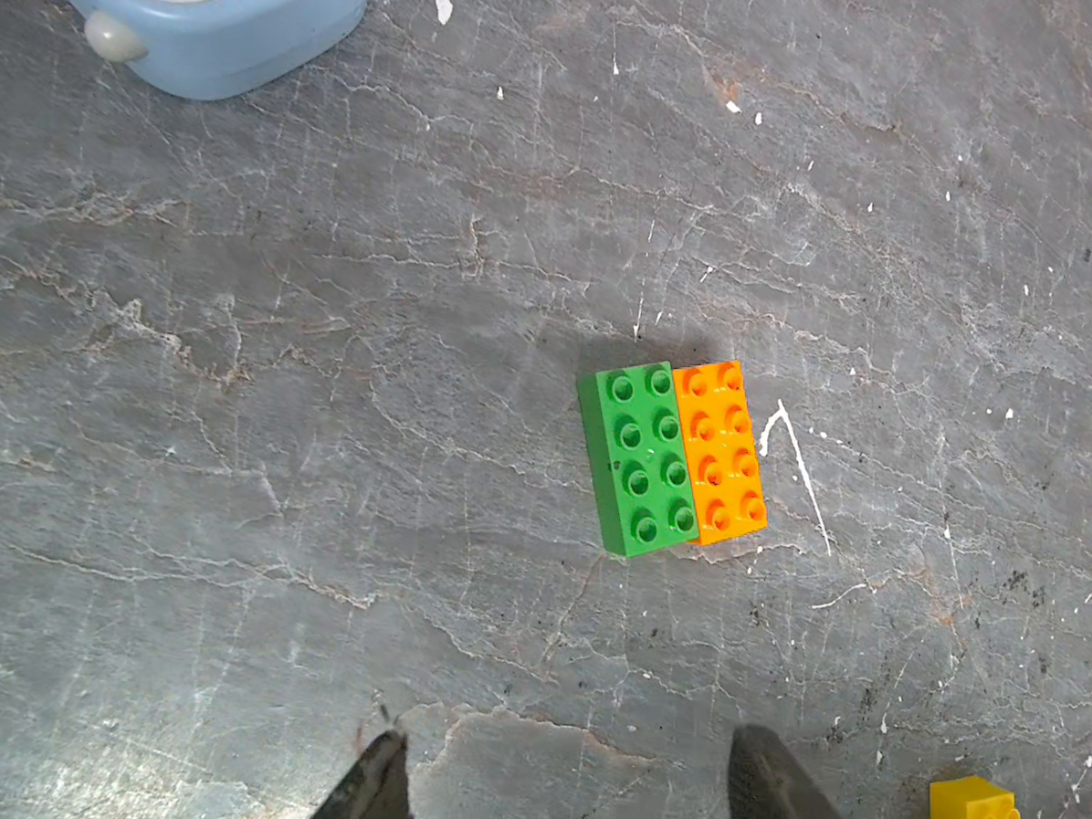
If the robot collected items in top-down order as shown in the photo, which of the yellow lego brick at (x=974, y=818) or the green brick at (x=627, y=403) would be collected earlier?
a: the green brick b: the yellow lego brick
a
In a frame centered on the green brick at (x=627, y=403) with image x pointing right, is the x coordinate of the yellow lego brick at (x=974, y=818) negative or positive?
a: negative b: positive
b
